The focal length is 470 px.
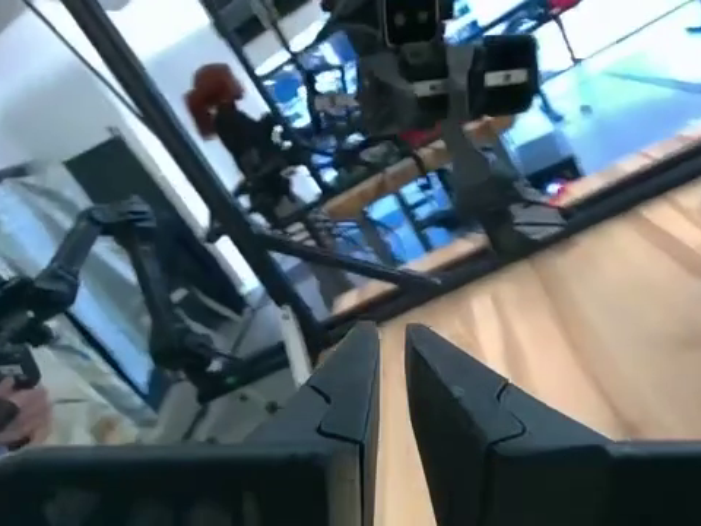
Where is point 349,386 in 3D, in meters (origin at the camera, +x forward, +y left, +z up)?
(0.073, 0.000, -0.019)

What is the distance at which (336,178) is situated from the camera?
6.676 feet

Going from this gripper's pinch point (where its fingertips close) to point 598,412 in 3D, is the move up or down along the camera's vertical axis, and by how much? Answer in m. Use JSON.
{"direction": "down", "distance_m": 0.118}

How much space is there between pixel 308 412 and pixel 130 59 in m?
0.673

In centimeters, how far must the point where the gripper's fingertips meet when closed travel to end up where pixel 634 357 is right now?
44.9

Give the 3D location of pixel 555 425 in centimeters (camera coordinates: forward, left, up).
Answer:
(6.2, -2.7, -2.2)

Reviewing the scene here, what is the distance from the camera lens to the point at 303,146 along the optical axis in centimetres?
202.7

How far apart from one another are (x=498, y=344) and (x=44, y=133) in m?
3.972

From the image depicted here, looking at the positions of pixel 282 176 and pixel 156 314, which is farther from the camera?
pixel 282 176

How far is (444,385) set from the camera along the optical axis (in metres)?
0.078

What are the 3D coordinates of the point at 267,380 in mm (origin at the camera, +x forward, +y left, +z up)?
(879, 152, -216)

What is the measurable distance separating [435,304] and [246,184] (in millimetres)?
1467

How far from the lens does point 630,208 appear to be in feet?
2.268

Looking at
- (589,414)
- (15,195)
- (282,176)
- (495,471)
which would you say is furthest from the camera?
(15,195)

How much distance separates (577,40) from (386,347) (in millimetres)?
4237

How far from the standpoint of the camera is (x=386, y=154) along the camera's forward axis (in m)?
1.890

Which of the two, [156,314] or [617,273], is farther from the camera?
[156,314]

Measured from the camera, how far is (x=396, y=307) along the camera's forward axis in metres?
0.799

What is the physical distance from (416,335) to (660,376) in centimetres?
43.3

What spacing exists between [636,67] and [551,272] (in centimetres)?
405.8

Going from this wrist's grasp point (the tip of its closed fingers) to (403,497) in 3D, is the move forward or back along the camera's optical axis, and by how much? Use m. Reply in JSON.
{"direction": "forward", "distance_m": 0.349}

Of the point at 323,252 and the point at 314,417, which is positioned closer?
the point at 314,417

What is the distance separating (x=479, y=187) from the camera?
0.686 meters

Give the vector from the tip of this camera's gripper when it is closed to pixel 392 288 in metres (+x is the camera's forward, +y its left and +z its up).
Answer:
(0.754, -0.063, -0.027)

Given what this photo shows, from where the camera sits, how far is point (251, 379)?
2.969ft

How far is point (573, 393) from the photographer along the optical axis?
46.2cm

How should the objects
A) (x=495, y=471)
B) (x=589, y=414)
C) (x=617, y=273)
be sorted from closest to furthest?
(x=495, y=471), (x=589, y=414), (x=617, y=273)
